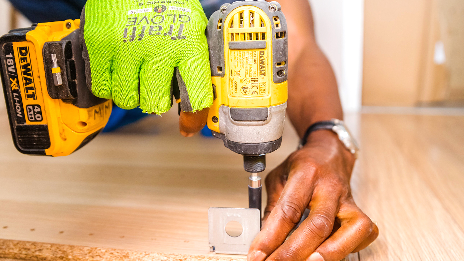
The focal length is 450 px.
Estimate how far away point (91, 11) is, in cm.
36.1
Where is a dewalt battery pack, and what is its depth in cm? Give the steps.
Location: (48, 89)
Endpoints: (32, 27), (66, 154)
Apparent size = sqrt((66 - 32)^2 + (154 - 27)^2) = 131 px
Physical size ≈ 11.7 cm
Distance = focal length * physical size / apparent size = 450 * 11.7 / 131 = 40.2 cm
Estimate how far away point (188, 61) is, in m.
0.348
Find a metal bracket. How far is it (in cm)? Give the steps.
Location: (222, 235)
Endpoints: (208, 239), (260, 218)
Apparent size = sqrt((260 - 208)^2 + (239 - 218)^2) = 56 px
Physical size ≈ 4.8 cm
Distance = focal length * physical size / apparent size = 450 * 4.8 / 56 = 38.6 cm
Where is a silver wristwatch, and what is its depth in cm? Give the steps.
Location: (338, 130)
Endpoints: (308, 127), (356, 141)
Apparent size = sqrt((356 - 308)^2 + (141 - 127)^2) = 50 px
Physical size ≈ 5.6 cm
Distance = focal length * physical size / apparent size = 450 * 5.6 / 50 = 50.4 cm
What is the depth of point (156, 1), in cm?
34.7
